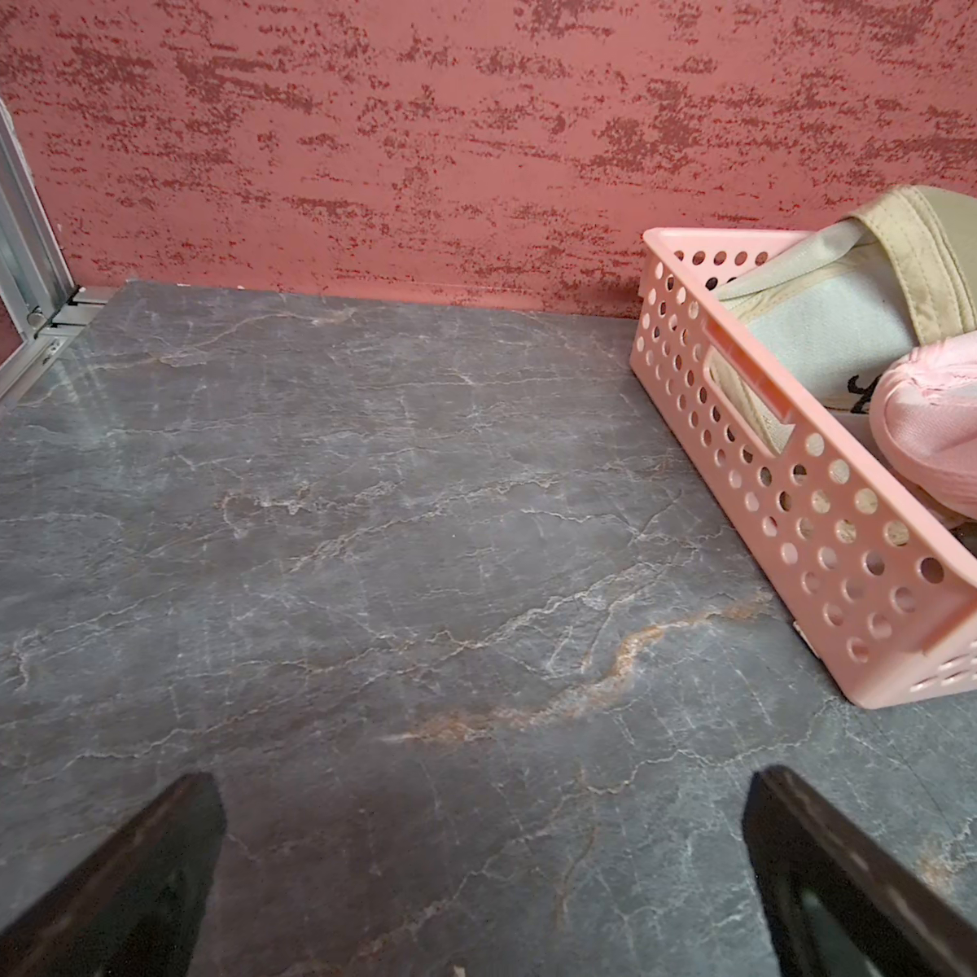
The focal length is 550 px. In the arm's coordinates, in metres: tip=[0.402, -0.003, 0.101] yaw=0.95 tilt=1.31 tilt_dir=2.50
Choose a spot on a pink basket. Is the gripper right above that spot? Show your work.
Pink basket: pixel (915, 625)
Where the gripper would land: (452, 930)
Offset right in the image ≈ 0.147 m
Offset up in the image ≈ 0.069 m
Image right, in the arm's axes = (cos(yaw), sin(yaw)) = (cos(0.95), sin(0.95)) = (0.582, 0.813)
Image up, in the arm's axes = (-sin(yaw), cos(yaw)) = (-0.813, 0.582)
Move = offset right × image right + offset up × image up = 0.147 × (0.582, 0.813) + 0.069 × (-0.813, 0.582) = (0.029, 0.160) m
Goal = tip + move = (0.402, -0.003) + (0.029, 0.160) = (0.431, 0.157) m
Length of the move = √(0.029² + 0.160²) = 0.163 m
Lined up (within 0.02 m)? 0.163 ≥ 0.02, so no
